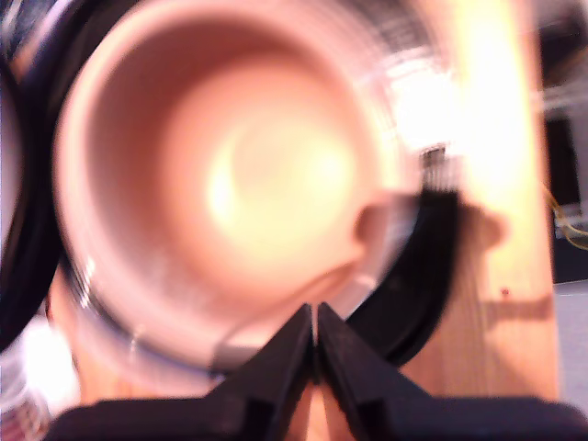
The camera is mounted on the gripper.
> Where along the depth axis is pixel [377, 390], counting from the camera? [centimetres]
8.0 cm
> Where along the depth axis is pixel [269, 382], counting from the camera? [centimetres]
8.5 cm
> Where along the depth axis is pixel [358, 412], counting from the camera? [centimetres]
7.1 cm
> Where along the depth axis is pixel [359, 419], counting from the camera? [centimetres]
7.2 cm
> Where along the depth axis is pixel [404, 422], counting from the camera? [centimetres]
5.3 cm
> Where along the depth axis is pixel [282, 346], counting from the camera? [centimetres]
10.0 cm
